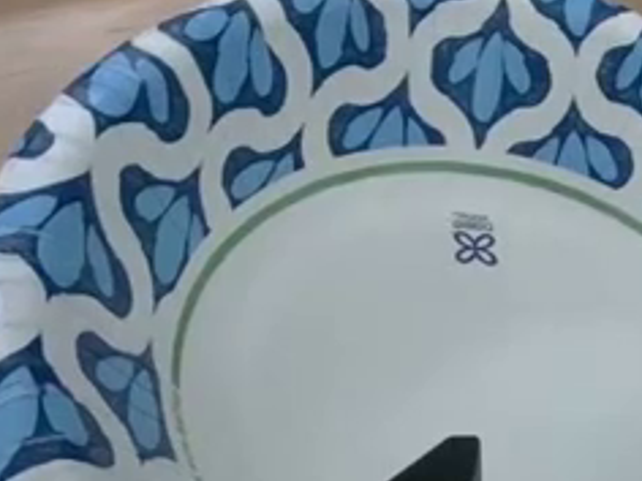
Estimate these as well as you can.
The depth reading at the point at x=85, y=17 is 0.269 m.
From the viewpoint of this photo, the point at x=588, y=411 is 0.188 m away.
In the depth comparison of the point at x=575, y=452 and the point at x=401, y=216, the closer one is the point at x=575, y=452.
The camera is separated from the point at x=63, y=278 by 0.154 m.
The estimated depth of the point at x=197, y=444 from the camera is 0.172 m.
